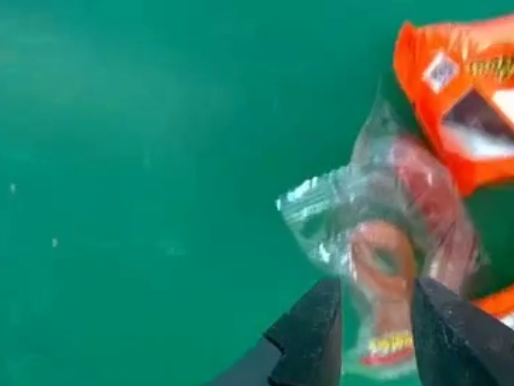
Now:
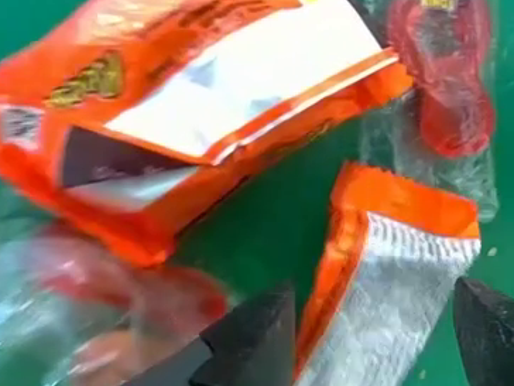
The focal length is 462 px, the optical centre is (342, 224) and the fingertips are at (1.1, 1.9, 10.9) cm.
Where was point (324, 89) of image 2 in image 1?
out of view
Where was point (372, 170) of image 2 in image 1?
out of view
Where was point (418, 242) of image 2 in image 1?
out of view
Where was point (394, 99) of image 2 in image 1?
out of view
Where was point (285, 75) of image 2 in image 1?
out of view
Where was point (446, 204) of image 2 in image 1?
out of view
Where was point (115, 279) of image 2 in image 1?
[448, 192]
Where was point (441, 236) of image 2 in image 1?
out of view
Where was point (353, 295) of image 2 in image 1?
out of view
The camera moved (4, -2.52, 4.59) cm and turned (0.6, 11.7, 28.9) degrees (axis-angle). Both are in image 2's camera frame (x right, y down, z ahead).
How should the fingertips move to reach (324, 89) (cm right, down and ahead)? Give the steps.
In image 1: out of view, so can't triangulate
Depth ~ 9.7 cm
Right of the camera = (x - centre x) * depth / focal length = (324 - 342) * 9.7 / 462 = -0.4 cm
Down from the camera = (y - centre y) * depth / focal length = (89 - 224) * 9.7 / 462 = -2.8 cm
From the fingertips = (right, down, depth) - fingertips = (-0.4, -2.8, 9.7) - (1.1, 1.9, 10.9) = (-1.5, -4.7, -1.2) cm
Would closing now pinch that exact spot? no
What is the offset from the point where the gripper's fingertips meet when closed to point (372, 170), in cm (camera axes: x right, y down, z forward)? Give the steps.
In image 1: out of view, so can't triangulate
Depth ~ 11.2 cm
Right of the camera = (x - centre x) * depth / focal length = (372 - 342) * 11.2 / 462 = 0.7 cm
Down from the camera = (y - centre y) * depth / focal length = (170 - 224) * 11.2 / 462 = -1.3 cm
From the fingertips = (right, down, depth) - fingertips = (0.7, -1.3, 11.2) - (1.1, 1.9, 10.9) = (-0.4, -3.2, 0.3) cm
Would closing now pinch that exact spot? no
